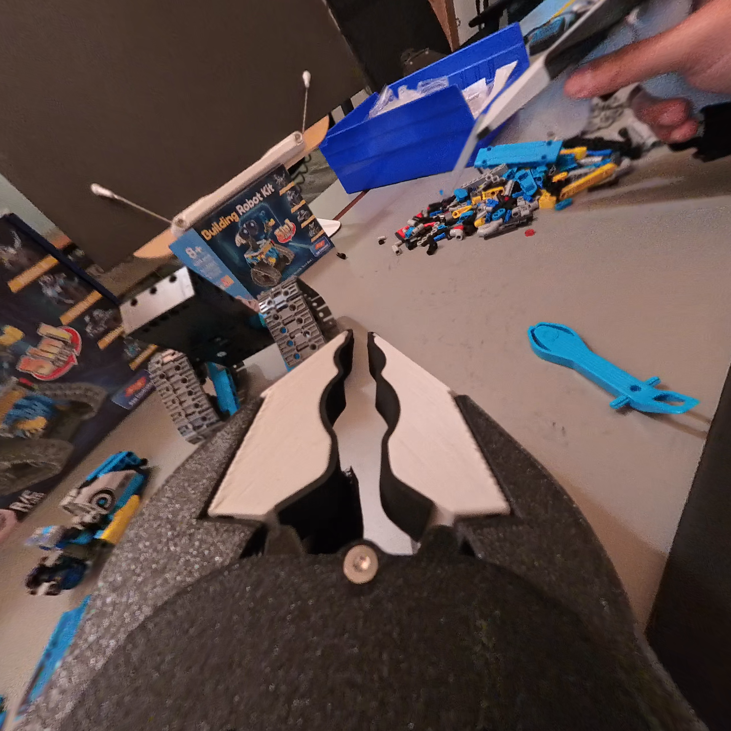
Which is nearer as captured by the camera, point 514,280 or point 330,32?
point 514,280

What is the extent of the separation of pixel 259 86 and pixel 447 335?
1.355 feet

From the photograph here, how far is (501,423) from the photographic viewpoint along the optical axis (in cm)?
19.1

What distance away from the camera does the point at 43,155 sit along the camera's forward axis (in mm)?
331

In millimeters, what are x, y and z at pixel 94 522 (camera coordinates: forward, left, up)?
(263, 232, -135)

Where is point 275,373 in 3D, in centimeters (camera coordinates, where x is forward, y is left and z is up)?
(33.1, 9.8, -0.8)

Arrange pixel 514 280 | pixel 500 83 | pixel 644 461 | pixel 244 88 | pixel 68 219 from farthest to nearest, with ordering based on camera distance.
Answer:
pixel 500 83, pixel 244 88, pixel 68 219, pixel 514 280, pixel 644 461

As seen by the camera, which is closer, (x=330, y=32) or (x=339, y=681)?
(x=339, y=681)

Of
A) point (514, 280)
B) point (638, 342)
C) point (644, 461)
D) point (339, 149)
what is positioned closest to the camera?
point (644, 461)

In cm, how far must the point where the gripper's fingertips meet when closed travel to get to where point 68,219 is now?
41.6

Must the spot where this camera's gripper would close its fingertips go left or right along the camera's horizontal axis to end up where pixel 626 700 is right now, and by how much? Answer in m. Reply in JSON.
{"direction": "right", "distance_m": 0.033}

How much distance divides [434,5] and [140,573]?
4.902 m

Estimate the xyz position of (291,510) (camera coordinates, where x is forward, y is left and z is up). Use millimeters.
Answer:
(64, 16, -31)

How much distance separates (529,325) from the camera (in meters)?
0.229

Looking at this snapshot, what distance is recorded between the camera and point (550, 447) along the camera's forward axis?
0.563 ft

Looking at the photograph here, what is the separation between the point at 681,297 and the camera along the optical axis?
0.633 feet

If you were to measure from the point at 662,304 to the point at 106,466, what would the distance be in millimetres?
462

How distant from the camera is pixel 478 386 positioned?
215 millimetres

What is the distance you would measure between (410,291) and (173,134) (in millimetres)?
345

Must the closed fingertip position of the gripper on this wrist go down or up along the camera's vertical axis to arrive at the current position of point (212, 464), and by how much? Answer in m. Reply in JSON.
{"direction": "down", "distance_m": 0.038}

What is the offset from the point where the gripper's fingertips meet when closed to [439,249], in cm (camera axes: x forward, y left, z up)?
(19.5, -8.4, 11.7)

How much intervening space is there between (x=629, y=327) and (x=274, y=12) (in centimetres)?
54.5

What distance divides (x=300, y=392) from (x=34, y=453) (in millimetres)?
439

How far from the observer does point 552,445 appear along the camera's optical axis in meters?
0.171

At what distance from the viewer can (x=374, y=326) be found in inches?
12.15

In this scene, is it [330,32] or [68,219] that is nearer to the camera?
[68,219]

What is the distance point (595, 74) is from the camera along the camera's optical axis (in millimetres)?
203
